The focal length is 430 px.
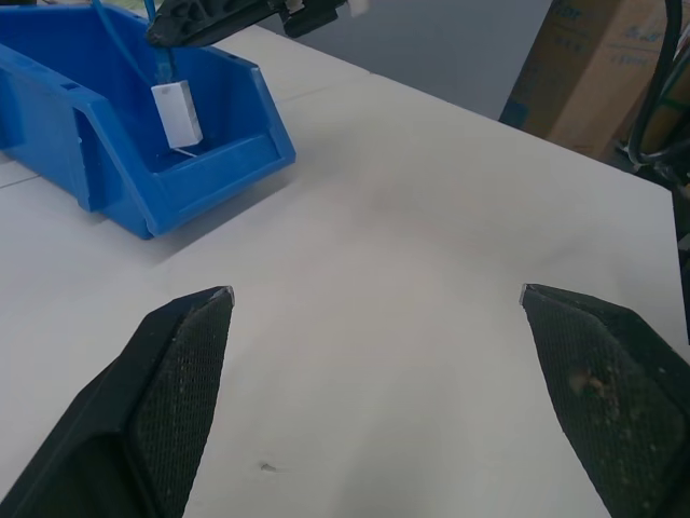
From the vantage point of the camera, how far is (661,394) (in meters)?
0.059

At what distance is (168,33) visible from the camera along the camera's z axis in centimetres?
23.9

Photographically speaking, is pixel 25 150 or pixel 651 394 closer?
pixel 651 394

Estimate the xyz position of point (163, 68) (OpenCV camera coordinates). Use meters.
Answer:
(-0.119, -0.125, 0.272)

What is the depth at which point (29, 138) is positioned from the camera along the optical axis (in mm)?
262

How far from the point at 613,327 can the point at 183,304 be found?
0.078 metres

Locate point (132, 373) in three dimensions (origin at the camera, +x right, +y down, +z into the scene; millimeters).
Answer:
(-32, 17, 63)

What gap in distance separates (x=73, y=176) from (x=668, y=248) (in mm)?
484

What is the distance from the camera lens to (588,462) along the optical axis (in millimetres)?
76

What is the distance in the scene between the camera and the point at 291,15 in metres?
0.236

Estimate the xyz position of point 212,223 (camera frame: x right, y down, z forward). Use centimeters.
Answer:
(-9.0, -2.5, 28.6)

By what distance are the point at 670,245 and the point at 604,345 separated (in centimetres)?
41.8

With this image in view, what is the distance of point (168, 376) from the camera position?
0.066 m

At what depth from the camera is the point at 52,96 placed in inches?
8.61

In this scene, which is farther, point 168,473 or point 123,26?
point 123,26

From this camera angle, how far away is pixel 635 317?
73 millimetres

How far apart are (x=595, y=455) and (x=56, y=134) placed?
0.289 metres

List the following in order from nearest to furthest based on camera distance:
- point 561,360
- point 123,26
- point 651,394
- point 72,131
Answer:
1. point 651,394
2. point 561,360
3. point 72,131
4. point 123,26

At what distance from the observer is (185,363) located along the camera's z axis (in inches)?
2.85

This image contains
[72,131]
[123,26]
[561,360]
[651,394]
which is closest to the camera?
[651,394]

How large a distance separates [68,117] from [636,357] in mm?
265

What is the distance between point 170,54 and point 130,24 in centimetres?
6.9

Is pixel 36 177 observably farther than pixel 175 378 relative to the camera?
Yes
